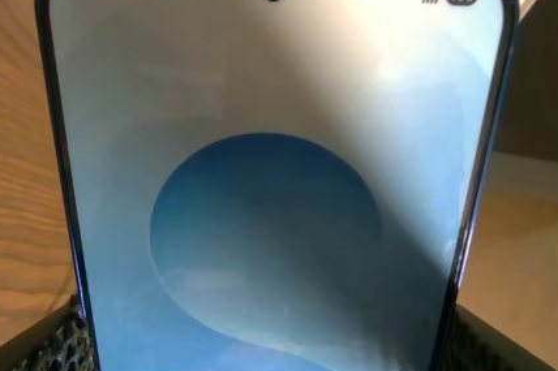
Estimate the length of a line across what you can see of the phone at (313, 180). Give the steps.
Real size ≈ 7.6 cm
Edges: (63, 180), (480, 180)
Size in pixels = 480 - 63 = 417 px
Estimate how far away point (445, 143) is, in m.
0.074
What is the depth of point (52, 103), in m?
0.073
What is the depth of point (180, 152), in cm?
7.5
